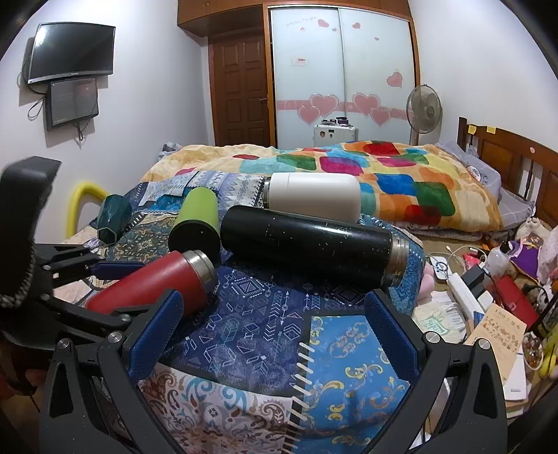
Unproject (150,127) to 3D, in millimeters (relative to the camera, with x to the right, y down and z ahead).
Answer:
(-1107, -944, 1565)

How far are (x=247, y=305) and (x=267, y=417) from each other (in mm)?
113

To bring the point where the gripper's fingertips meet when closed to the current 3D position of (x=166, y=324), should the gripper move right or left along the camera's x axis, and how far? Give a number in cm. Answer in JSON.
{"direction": "left", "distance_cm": 5.2}

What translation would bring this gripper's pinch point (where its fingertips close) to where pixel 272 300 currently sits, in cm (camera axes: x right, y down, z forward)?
(-0.2, 3.3, 8.2)

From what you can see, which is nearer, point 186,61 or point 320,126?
point 320,126

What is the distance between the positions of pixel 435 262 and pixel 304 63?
2.08 m

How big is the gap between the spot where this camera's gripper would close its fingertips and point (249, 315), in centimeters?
8.0

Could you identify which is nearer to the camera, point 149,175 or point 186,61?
point 149,175

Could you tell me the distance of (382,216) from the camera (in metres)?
0.59

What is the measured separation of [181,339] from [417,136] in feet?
7.46

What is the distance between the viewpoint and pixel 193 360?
14.5cm

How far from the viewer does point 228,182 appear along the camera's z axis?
60.7 cm

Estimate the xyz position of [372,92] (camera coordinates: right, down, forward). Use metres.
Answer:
(0.981, -1.372, 1.627)

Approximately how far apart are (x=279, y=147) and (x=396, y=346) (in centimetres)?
225.1

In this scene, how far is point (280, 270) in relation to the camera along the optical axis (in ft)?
0.82

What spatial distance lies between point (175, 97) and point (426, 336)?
258.1 cm

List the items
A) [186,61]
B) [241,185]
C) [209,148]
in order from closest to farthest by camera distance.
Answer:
1. [241,185]
2. [209,148]
3. [186,61]

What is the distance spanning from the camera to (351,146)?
1.00 m

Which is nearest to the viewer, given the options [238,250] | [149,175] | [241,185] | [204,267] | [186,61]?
[204,267]

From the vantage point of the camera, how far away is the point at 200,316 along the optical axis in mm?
189

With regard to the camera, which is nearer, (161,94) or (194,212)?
(194,212)

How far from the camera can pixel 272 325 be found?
0.18m

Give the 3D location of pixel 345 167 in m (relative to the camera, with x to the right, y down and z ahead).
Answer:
(0.270, -0.240, 0.747)

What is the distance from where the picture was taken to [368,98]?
5.491 ft

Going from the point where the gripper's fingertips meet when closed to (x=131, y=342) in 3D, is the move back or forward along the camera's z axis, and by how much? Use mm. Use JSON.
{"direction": "back", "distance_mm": 68}

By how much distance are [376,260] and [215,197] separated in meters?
0.28

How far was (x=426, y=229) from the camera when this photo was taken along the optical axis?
0.60 metres
